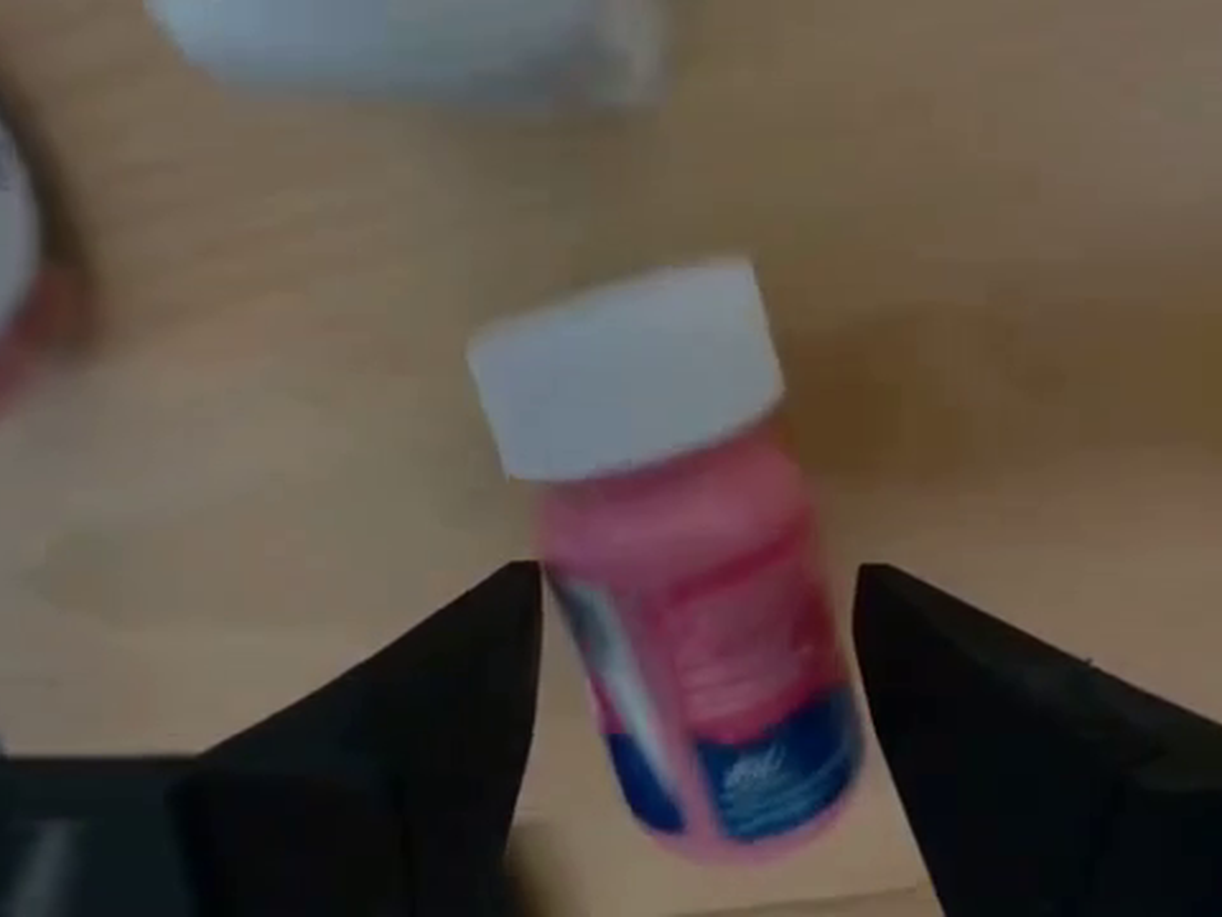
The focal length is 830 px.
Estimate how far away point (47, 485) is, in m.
0.150
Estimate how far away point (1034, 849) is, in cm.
7.0
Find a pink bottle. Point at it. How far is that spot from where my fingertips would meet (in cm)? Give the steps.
Where the fingertips would meet: at (713, 610), depth ≈ 11.0 cm
Pink bottle: at (627, 380), depth ≈ 9.5 cm
Ahead = object depth - fingertip depth = 9.5 - 11.0 = -1.5 cm
Right of the fingertips ≈ -1.1 cm
Down from the fingertips ≈ -2.9 cm
Total distance = √(ahead² + right² + down²) = √((-1.5)² + (-1.1)² + (-2.9)²) = 3.4 cm
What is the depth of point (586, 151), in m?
0.117
